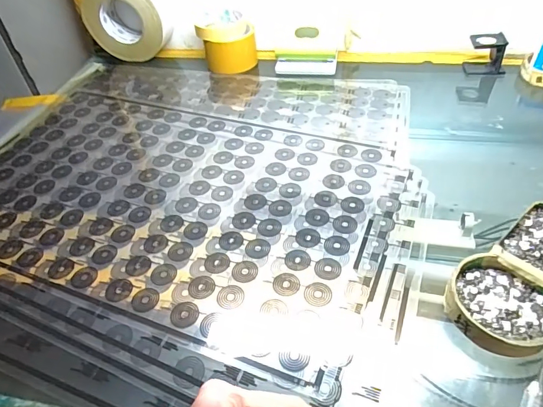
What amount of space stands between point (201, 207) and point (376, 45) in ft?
1.486

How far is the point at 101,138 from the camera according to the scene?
1.830 feet

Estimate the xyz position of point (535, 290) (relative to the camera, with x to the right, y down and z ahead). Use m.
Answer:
(0.223, 0.073, 0.337)

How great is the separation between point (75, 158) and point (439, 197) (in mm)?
569

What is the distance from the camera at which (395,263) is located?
1.227 ft

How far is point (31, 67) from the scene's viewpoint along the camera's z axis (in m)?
0.913

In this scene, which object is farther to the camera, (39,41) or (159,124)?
(39,41)

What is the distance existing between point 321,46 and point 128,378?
21.58 inches

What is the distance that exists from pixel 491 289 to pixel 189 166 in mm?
352

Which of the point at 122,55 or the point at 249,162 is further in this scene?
the point at 122,55

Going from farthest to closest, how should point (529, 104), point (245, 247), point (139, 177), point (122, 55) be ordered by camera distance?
point (122, 55)
point (529, 104)
point (139, 177)
point (245, 247)

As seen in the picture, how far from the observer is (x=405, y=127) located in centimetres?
52.5

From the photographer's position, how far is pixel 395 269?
36.9 cm

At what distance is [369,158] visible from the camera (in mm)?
488

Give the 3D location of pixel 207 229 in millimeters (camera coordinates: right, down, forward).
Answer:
(-67, 28, 421)

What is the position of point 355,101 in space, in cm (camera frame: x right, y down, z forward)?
(12.1, -14.7, 57.9)

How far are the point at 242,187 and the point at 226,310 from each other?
16.2 centimetres

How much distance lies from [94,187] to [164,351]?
0.810 feet

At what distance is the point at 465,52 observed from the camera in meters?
0.653

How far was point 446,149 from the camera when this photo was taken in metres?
0.782

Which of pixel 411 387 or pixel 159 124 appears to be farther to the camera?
pixel 159 124

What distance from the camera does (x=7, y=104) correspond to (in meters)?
0.654

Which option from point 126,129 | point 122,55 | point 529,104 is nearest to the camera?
point 126,129
